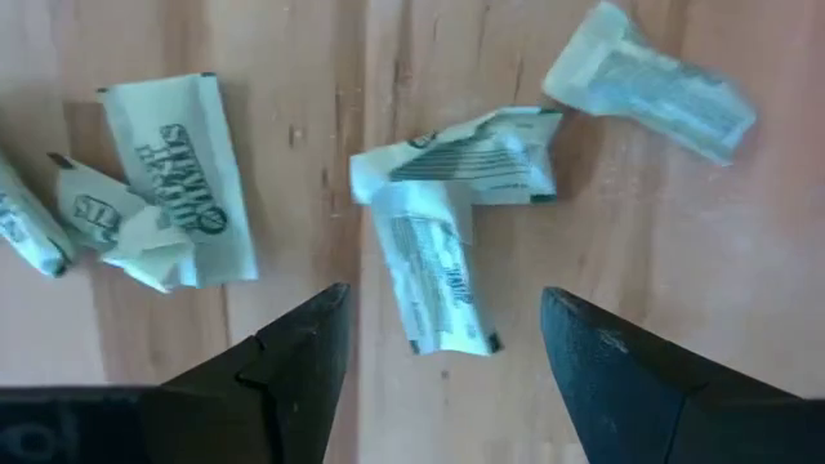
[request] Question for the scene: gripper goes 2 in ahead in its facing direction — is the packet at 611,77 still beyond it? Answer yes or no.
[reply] No.
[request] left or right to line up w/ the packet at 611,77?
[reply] right
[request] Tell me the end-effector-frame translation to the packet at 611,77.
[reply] 1.8 in right, 2.3 in up, 1.2 in forward.
